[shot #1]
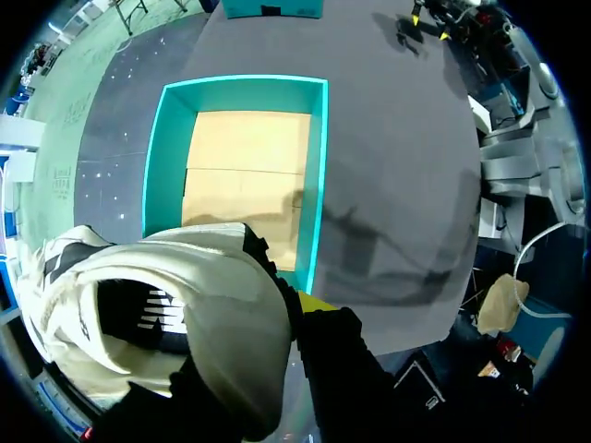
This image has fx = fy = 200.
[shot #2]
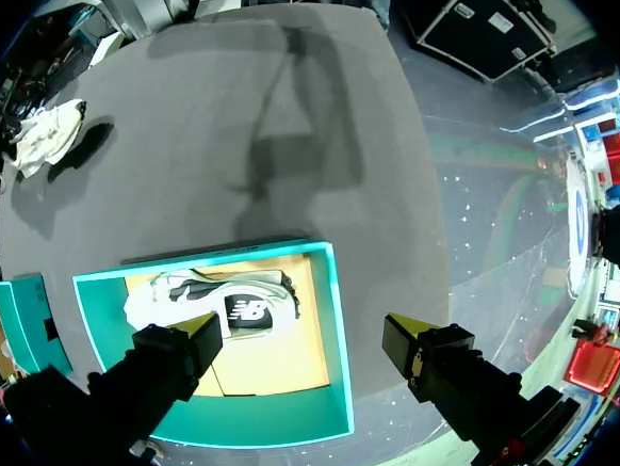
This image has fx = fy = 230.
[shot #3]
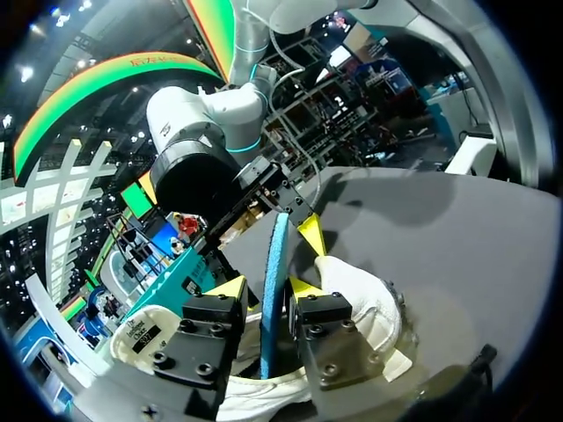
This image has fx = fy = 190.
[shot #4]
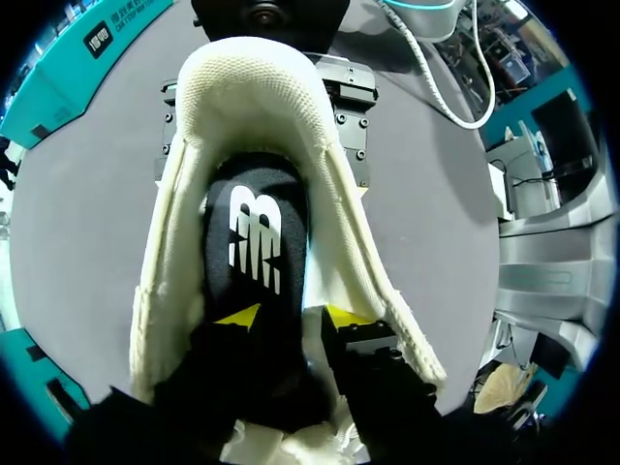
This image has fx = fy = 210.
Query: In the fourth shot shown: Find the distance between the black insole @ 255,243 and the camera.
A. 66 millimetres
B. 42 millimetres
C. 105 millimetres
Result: C.
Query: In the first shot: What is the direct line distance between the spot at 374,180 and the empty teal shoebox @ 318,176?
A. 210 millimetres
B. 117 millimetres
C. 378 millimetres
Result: A.
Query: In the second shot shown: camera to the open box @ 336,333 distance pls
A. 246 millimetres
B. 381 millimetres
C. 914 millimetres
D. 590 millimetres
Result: A.
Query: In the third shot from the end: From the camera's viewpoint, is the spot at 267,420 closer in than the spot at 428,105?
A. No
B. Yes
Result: B.
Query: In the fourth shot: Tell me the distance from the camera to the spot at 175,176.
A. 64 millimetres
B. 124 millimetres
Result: A.
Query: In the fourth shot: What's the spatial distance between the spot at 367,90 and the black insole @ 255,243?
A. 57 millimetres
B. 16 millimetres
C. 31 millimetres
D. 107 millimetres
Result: D.
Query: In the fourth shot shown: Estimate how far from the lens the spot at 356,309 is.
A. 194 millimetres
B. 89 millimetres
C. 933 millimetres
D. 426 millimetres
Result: B.
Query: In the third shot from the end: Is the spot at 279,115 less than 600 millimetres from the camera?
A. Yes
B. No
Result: A.
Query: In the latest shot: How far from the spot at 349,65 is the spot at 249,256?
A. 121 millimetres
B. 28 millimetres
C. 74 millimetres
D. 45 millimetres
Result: A.
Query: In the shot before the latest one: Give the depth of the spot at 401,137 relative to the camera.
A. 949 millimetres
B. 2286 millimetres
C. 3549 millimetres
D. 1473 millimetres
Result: B.
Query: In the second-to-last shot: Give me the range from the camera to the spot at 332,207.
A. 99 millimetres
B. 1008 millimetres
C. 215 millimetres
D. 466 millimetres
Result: D.
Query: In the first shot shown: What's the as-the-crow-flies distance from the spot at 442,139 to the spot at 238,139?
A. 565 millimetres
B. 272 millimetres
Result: A.
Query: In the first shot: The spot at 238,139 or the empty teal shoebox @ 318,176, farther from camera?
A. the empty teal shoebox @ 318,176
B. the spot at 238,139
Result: B.
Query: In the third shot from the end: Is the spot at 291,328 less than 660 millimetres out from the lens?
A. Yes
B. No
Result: A.
